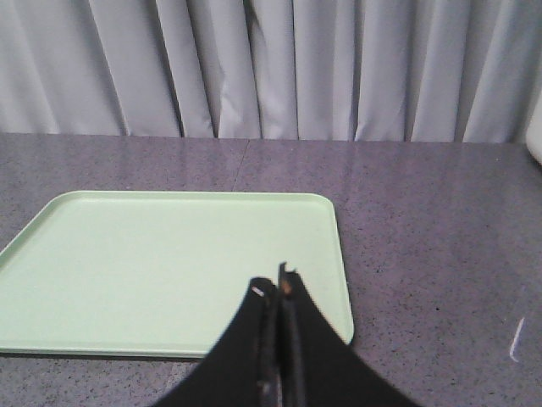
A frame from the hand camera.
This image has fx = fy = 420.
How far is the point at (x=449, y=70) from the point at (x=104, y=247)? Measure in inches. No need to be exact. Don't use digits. Twenty-four inches
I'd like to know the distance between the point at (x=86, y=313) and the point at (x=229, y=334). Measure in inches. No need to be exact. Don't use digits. Fifteen inches
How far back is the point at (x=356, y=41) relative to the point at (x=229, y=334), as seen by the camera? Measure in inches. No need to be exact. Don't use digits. Twenty-five inches
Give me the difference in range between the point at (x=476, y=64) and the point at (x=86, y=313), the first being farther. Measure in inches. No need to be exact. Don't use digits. Twelve inches
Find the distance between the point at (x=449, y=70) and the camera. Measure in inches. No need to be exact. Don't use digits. Twenty-eight inches
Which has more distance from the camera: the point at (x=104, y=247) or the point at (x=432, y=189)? The point at (x=432, y=189)
